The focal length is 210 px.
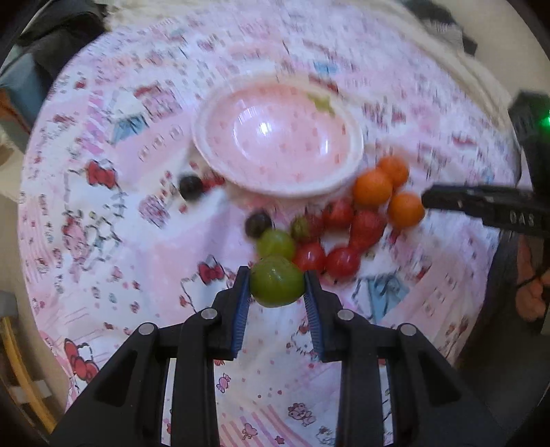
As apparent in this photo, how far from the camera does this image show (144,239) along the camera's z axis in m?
0.159

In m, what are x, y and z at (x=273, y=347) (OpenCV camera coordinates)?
(-0.003, 0.101, 0.147)

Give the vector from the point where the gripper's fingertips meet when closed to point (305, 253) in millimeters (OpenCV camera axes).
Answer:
(24, -7, 44)

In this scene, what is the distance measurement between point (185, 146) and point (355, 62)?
0.362 m

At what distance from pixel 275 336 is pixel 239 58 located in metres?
0.397

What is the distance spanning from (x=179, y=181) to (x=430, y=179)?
0.311m

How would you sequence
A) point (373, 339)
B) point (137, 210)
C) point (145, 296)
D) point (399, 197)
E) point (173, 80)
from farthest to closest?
point (173, 80) > point (399, 197) > point (137, 210) > point (145, 296) > point (373, 339)

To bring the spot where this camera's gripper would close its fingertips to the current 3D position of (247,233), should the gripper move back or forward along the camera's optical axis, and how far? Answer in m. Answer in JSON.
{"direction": "forward", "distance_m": 0.055}

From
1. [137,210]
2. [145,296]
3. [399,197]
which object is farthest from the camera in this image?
[399,197]

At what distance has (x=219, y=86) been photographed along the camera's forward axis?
22.7 centimetres

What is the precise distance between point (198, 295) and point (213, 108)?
0.208 metres

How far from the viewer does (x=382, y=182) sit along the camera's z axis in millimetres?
198

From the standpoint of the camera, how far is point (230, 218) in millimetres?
189

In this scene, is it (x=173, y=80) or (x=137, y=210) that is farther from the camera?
(x=173, y=80)

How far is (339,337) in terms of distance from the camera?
0.224ft

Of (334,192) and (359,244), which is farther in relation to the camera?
(334,192)

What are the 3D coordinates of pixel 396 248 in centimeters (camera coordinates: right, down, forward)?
(12.2, 2.8, 19.1)

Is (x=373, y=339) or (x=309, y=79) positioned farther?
(x=309, y=79)

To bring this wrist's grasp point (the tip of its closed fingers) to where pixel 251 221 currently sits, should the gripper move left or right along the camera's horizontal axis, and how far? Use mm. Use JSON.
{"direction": "left", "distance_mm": 22}

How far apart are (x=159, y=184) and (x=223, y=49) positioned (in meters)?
0.300

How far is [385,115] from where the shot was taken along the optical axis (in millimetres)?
275

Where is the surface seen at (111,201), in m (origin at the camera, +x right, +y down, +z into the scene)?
(-0.176, -0.021, 0.175)

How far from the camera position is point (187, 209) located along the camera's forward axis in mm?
183

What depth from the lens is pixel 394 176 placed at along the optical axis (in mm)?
210

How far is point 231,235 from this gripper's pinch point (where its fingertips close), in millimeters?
71

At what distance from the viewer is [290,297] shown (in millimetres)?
106

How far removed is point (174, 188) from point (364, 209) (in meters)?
0.195
